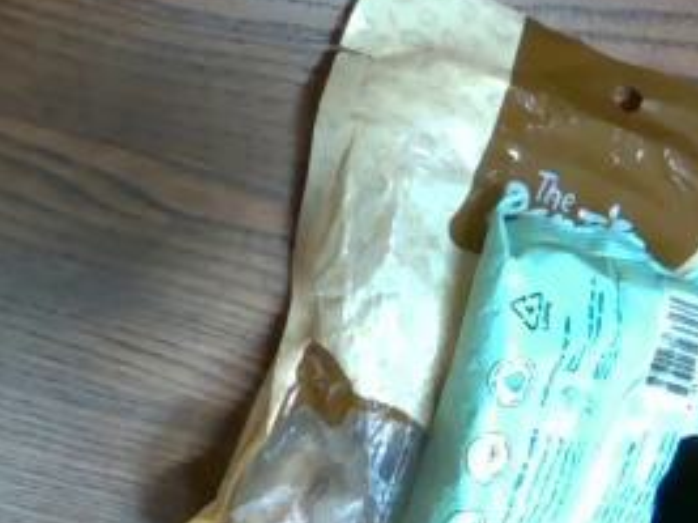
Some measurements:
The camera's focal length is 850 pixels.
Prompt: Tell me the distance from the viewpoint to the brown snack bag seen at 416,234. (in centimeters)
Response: 21.7 cm.

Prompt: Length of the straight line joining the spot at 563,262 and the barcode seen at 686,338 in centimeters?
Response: 4.1 cm.

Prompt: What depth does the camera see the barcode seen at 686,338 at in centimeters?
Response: 23.3 cm.

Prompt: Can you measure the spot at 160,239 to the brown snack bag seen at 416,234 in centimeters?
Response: 7.1 cm.

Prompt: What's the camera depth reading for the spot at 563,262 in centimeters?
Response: 21.7 cm.

